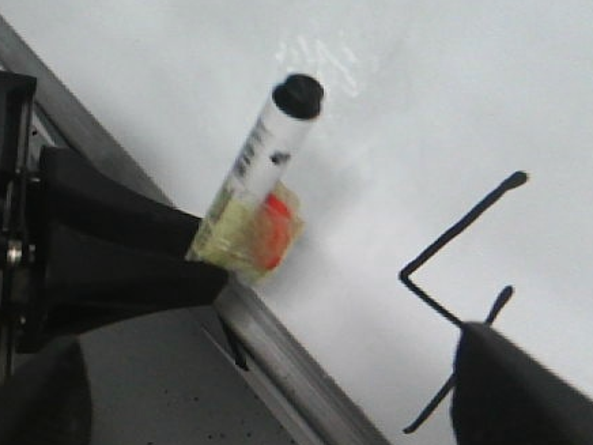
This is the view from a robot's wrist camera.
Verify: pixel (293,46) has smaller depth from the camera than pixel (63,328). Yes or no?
no
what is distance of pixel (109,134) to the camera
35.3 centimetres
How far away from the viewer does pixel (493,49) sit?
24.0 centimetres
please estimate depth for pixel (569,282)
23.0 centimetres
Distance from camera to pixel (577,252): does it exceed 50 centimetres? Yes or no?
no
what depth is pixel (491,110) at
24.1 centimetres
